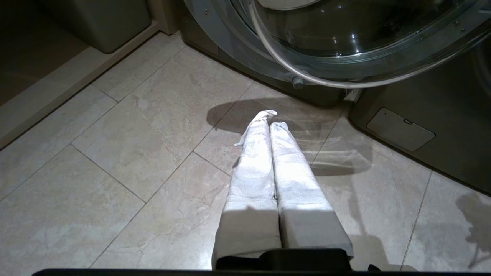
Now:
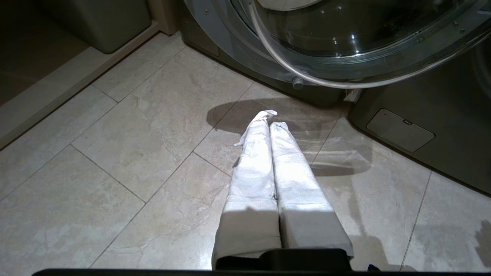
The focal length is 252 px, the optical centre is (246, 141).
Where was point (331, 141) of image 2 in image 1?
[331, 141]
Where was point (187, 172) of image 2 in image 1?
[187, 171]
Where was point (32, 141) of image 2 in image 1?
[33, 141]
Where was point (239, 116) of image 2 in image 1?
[239, 115]
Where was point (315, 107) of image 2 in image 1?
[315, 107]
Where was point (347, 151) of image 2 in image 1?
[347, 150]
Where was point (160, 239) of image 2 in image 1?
[160, 238]
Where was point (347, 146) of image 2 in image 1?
[347, 145]
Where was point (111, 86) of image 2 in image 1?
[111, 85]
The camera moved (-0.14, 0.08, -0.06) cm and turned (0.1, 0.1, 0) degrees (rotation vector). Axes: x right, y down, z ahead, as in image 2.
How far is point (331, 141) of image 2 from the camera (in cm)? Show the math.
Same point in image 1: (331, 141)
Lens distortion: small
With the camera's turn undone = (331, 141) rotated by (-0.1, -0.1, 0) degrees = (331, 141)
Parallax in x = 331 - 331 = 0 px, too small to triangulate
Depth ≈ 85.1 cm
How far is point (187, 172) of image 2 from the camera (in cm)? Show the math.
Same point in image 1: (187, 171)
Lens distortion: small
With the camera's turn undone = (187, 171) rotated by (-0.1, -0.1, 0) degrees = (187, 171)
Parallax in y = 171 - 172 = -1 px, too small to triangulate
Depth ≈ 77.2 cm
